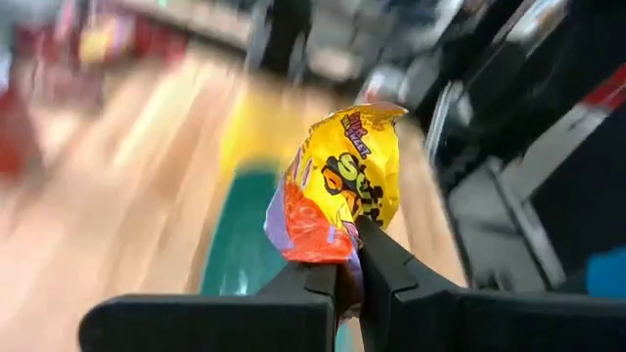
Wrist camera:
**Question:** Work out whether point column 281, row 280 or the yellow candy packet seen at column 344, row 176 is the more distant one.
A: point column 281, row 280 B: the yellow candy packet seen at column 344, row 176
**Answer:** B

**Question:** Work out whether point column 366, row 118 or point column 220, row 88 is the more distant one.
A: point column 220, row 88 B: point column 366, row 118
**Answer:** A

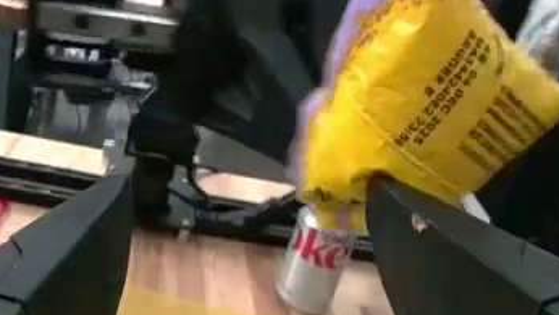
**Question:** Work out whether the packet seen at column 424, row 81 or point column 285, row 226 is the more distant one.
A: the packet seen at column 424, row 81 B: point column 285, row 226
**Answer:** B

**Question:** Work out whether point column 445, row 309 or point column 464, row 136 is the more distant one.
A: point column 445, row 309 B: point column 464, row 136
**Answer:** B

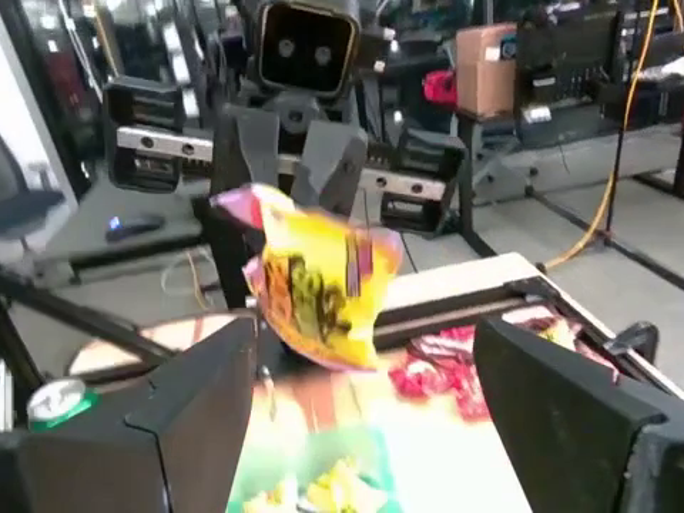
**Question:** Work out whether point column 319, row 342 or point column 612, row 267 is the more distant one.
A: point column 319, row 342 B: point column 612, row 267
**Answer:** B

**Question:** Work out whether point column 532, row 174 or the held packet seen at column 314, row 292 is the more distant one.
A: the held packet seen at column 314, row 292 B: point column 532, row 174
**Answer:** B

